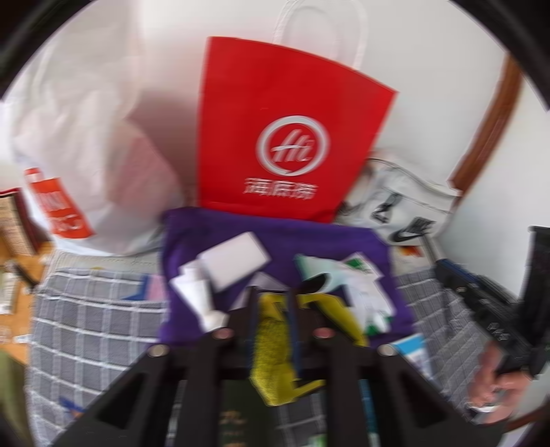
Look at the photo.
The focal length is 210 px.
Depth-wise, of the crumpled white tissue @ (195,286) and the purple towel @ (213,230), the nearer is the crumpled white tissue.
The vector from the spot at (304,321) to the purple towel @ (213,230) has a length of 24 centimetres.
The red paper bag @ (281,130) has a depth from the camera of 22 centimetres.
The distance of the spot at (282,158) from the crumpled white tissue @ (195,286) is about 18 centimetres.
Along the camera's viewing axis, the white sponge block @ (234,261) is 26 centimetres out.
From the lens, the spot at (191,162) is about 33 centimetres away.
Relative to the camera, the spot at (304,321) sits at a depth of 9 centimetres.
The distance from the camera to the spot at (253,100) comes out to 19 centimetres.
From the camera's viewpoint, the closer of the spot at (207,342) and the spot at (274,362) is the spot at (207,342).
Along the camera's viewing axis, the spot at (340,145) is 24 centimetres out.
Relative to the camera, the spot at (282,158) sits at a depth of 25 centimetres.
